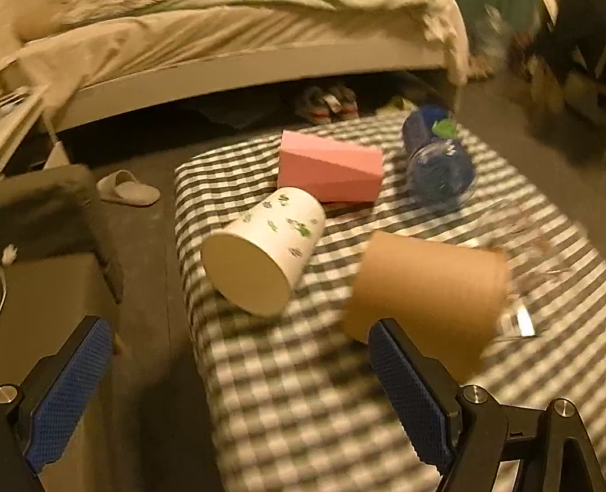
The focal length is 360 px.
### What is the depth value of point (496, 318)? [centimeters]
17.1

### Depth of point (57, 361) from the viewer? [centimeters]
7.5

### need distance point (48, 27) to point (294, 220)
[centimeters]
150.1

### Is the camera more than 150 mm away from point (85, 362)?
No

